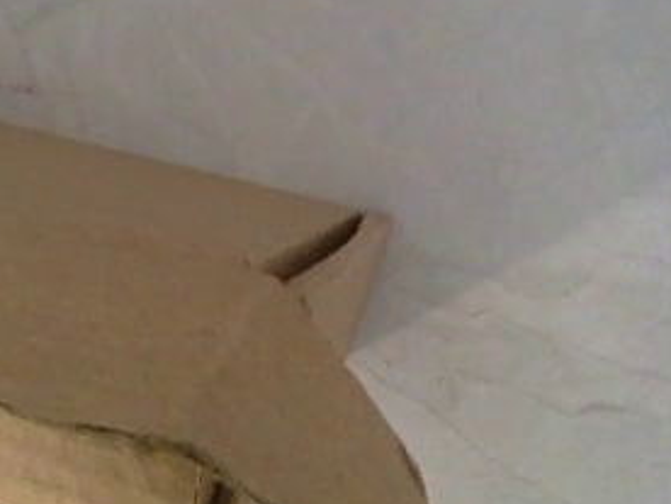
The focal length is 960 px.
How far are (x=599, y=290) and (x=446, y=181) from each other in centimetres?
4.7

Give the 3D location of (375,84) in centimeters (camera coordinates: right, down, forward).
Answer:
(1.0, -4.4, 25.1)

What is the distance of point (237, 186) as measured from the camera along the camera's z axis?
0.241 metres

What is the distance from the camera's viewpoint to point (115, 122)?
0.854ft

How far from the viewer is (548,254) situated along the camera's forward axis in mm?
250

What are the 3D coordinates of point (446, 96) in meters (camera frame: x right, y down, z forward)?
(0.028, -0.040, 0.250)

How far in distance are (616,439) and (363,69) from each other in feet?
0.372

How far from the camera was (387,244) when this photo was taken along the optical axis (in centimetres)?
25.3

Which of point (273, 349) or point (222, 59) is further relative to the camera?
point (222, 59)

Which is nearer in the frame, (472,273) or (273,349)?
(273,349)

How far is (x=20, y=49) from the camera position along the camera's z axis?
26.2 cm

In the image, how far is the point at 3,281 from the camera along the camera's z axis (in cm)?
9.9

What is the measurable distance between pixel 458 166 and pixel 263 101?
54 mm

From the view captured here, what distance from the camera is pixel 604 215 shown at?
24.8 cm

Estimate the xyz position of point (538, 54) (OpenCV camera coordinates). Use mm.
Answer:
(51, -50, 246)

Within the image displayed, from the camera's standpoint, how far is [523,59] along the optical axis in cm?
24.7

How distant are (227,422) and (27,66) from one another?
0.204m

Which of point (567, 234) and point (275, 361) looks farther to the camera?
point (567, 234)

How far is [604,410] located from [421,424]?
0.045 m

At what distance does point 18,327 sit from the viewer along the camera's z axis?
90 mm

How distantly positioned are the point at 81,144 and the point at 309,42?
0.224ft
